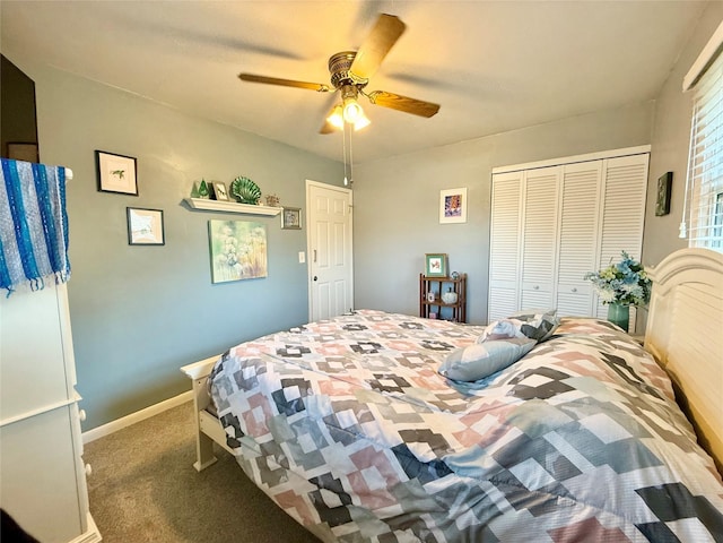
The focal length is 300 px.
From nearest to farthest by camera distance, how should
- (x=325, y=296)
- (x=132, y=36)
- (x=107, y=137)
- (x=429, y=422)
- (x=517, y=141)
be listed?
(x=429, y=422) < (x=132, y=36) < (x=107, y=137) < (x=517, y=141) < (x=325, y=296)

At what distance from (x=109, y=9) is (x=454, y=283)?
11.1ft

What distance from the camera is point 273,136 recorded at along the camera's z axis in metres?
3.11

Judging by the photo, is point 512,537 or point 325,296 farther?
point 325,296

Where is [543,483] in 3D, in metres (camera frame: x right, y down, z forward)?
(0.47, 0.55, 0.77)

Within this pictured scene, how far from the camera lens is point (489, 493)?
840 millimetres

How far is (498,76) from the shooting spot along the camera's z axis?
2.01m

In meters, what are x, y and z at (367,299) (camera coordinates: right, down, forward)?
(0.09, 0.39, 4.24)

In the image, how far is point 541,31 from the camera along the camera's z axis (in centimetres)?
158

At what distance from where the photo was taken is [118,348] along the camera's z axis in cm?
222

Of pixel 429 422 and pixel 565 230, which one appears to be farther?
pixel 565 230

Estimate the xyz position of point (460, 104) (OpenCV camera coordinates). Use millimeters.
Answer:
(807, -1360, 2441)

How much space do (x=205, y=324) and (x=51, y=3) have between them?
7.20 feet

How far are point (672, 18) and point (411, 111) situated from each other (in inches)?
52.7

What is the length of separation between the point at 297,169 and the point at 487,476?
340cm

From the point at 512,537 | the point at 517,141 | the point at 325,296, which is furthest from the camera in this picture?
the point at 325,296

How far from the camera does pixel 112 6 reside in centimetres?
141

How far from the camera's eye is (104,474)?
1787mm

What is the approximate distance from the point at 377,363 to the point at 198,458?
1.27m

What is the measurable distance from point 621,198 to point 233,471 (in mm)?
3581

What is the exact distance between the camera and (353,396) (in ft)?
4.08

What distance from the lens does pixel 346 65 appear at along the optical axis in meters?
1.69

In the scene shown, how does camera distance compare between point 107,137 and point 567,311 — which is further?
point 567,311
